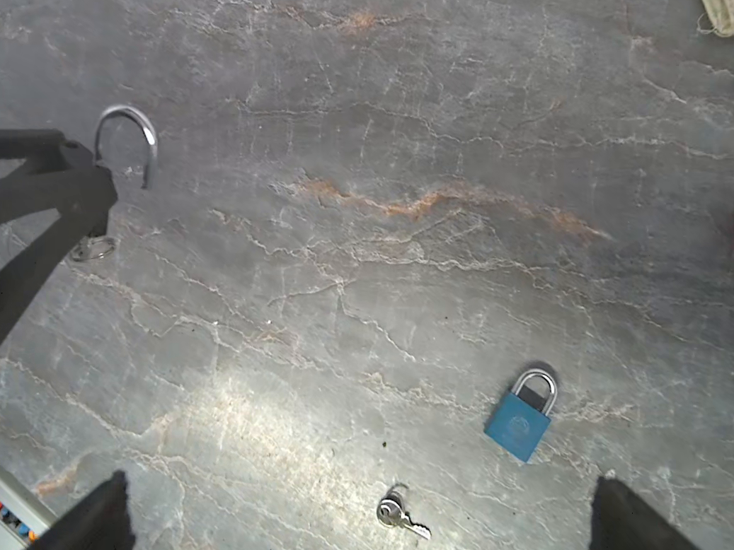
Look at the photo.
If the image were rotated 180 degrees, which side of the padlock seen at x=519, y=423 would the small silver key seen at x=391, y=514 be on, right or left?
right
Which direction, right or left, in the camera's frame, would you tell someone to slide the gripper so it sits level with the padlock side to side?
right
